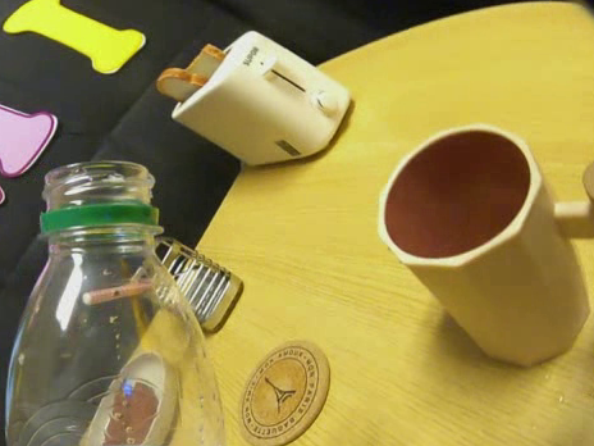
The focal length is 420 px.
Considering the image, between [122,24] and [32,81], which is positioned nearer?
[32,81]

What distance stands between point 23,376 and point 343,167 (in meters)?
0.458

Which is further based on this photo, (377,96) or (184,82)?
(377,96)

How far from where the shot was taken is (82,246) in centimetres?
8.9

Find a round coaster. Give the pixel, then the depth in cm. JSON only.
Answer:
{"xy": [283, 394], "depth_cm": 28.9}

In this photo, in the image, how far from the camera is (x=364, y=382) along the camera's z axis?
25.7 centimetres

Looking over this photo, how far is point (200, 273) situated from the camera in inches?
17.13

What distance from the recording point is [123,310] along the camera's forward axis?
0.084 meters

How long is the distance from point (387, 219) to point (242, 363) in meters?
0.240

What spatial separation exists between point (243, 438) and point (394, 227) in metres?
0.219

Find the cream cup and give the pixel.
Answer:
(487,240)

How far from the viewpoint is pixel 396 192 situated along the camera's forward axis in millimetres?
203

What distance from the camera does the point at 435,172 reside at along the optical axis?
0.206m

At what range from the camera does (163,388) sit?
8.2 centimetres

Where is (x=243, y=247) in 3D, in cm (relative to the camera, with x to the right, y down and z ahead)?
(-6.8, 3.7, 53.6)

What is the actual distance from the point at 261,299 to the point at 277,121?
23.1 cm

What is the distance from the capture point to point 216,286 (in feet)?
1.441

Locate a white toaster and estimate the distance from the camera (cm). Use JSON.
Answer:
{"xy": [264, 96], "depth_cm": 45.4}

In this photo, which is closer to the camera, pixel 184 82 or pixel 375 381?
pixel 375 381

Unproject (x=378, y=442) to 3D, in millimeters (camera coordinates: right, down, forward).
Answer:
(58, 137, 213)
